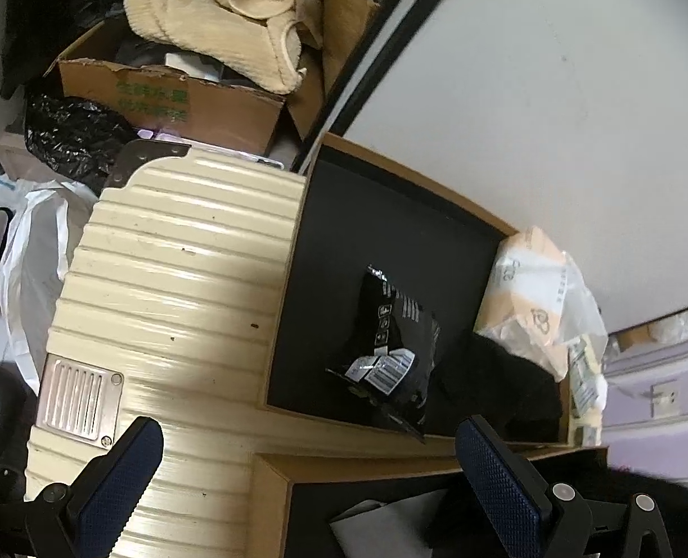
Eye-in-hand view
Looking at this photo, would you say the black foil pouch at pixel (396, 347) is nearer to the camera than the black plastic bag at pixel (75, 134)? (yes/no)
yes
Q: distance between the black foil pouch at pixel (396, 347) and the black plastic bag at pixel (75, 134)? [centimeters] Leave out the unit.
49.8
How far is the surface at (186, 52) from where the picture was taken? [centimeters] Leave out the unit.
33.5
the depth at the surface at (212, 548)? [centimeters] Leave out the unit.
15.2
In three-dimensional space, how far apart are the cardboard box at pixel (193, 100) and the cream ribbed suitcase at pixel (171, 296)? [centimeters] Leave out the unit.
29.3
Could you check if the cream ribbed suitcase at pixel (171, 296) is closer to the camera than 10 cm? (yes/no)
no
